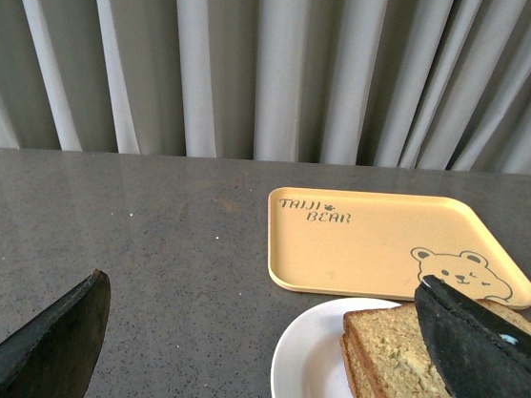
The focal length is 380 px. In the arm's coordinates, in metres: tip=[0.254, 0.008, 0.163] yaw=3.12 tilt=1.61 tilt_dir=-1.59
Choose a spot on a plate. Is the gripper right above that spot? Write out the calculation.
Plate: pixel (302, 382)
Where the gripper would land: below the image
Error right in the image ≈ 0.066 m
Error up in the image ≈ 0.140 m
Image right, in the arm's axes = (cos(yaw), sin(yaw)) = (cos(3.12), sin(3.12)) = (-1.000, 0.022)
Image up, in the arm's axes = (-sin(yaw), cos(yaw)) = (-0.022, -1.000)
Move = error right · image right + error up · image up = 0.066 · (-1.000, 0.022) + 0.140 · (-0.022, -1.000) = (-0.069, -0.139) m
Goal = tip + move = (0.254, 0.008) + (-0.069, -0.139) = (0.185, -0.131) m
Distance to move = √((-0.069)² + (-0.139)²) = 0.155 m
Lined up (within 0.02 m)? 0.155 ≥ 0.02, so no
